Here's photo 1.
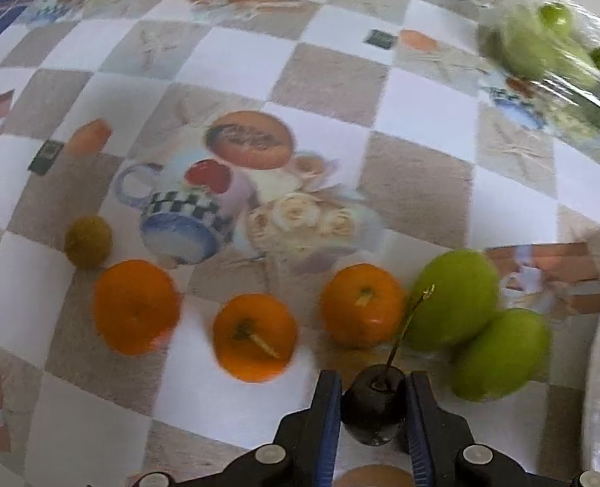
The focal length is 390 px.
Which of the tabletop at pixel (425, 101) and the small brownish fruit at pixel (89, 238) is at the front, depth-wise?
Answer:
small brownish fruit
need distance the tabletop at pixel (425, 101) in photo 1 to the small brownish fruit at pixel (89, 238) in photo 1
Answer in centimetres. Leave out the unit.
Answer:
21.7
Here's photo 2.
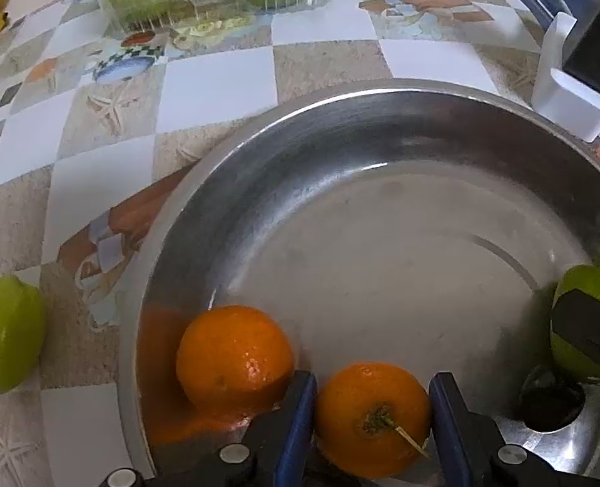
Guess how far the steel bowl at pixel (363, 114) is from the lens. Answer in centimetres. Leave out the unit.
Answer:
16.1
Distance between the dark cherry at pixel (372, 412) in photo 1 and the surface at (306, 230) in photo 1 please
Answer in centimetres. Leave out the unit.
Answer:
10.6
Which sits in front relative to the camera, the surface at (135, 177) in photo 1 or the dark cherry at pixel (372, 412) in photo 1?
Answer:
dark cherry at pixel (372, 412) in photo 1
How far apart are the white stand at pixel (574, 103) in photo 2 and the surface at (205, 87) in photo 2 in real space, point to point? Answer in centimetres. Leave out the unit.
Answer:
21.6
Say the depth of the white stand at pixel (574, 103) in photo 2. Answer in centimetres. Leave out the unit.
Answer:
17.4
